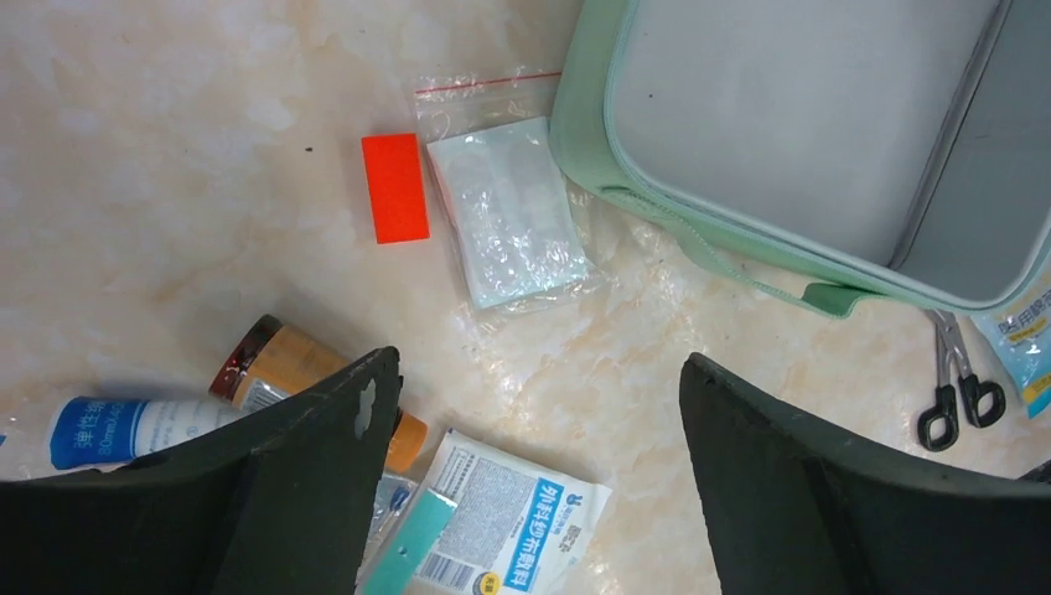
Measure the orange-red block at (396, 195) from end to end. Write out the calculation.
Physical span ≈ 4.9 cm
Endpoints: (389, 135), (402, 241)
Span in pixels = √((402 - 389)² + (241 - 135)²) = 107 px
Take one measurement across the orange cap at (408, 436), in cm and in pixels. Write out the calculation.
Physical span ≈ 2.8 cm
Endpoints: (394, 471), (417, 417)
Span in pixels = √((417 - 394)² + (471 - 417)²) = 59 px
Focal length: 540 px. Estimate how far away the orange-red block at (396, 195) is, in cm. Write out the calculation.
Depth = focal length · physical span / span in pixels = 540 · 4.9 / 107 = 24.7 cm
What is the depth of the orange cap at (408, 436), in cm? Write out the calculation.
Depth = focal length · physical span / span in pixels = 540 · 2.8 / 59 = 25.6 cm
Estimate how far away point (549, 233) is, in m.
0.289
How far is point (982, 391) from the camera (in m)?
0.387
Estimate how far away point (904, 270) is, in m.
0.330
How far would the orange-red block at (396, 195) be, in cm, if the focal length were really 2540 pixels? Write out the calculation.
Depth = focal length · physical span / span in pixels = 2540 · 4.9 / 107 = 116.3 cm
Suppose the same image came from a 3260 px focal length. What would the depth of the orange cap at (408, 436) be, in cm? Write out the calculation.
Depth = focal length · physical span / span in pixels = 3260 · 2.8 / 59 = 154.7 cm
